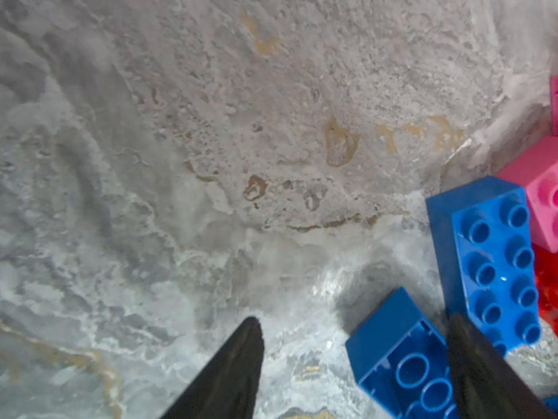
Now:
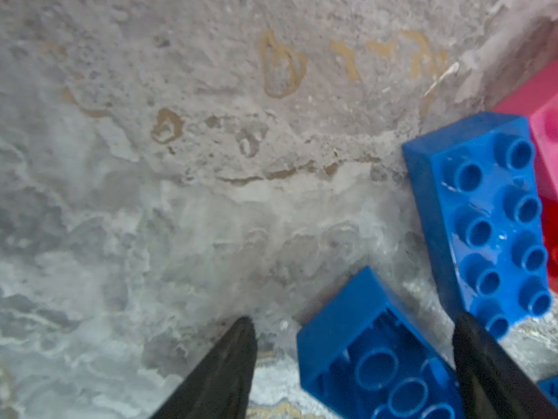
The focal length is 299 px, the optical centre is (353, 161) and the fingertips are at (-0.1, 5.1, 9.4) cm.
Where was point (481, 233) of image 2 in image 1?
[487, 275]
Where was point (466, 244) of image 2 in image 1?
[475, 282]
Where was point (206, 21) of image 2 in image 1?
[289, 112]
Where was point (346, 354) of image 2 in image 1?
[386, 362]
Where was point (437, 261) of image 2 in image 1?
[451, 294]
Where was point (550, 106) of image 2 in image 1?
[541, 179]
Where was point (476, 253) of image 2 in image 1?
[483, 290]
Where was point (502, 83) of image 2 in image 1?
[504, 153]
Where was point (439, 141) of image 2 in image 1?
[455, 199]
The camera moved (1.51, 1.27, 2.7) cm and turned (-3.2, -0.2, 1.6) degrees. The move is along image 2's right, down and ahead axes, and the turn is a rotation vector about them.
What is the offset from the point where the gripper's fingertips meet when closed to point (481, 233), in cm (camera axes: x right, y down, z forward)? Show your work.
Match in image 1: (487, 275)
Lens distortion: small, but non-square pixels can throw off triangulation
Depth by eye ~ 8.8 cm
Right of the camera = (x - centre x) * depth / focal length = (481 - 353) * 8.8 / 299 = 3.8 cm
Down from the camera = (y - centre y) * depth / focal length = (233 - 161) * 8.8 / 299 = 2.1 cm
Offset = (right, down, depth) - fingertips = (3.8, 2.1, 8.8) - (-0.1, 5.1, 9.4) = (3.9, -3.0, -0.6) cm
If I closed now, would that point be between the fingertips? no
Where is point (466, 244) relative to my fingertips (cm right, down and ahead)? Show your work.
Match in image 1: (475, 282)
Lens distortion: small, but non-square pixels can throw off triangulation
Depth by eye ~ 8.6 cm
Right of the camera ~ 3.3 cm
Down from the camera ~ 2.2 cm
Offset = (right, down, depth) - fingertips = (3.3, 2.2, 8.6) - (-0.1, 5.1, 9.4) = (3.4, -2.9, -0.8) cm
If I closed now, would that point be between the fingertips? no
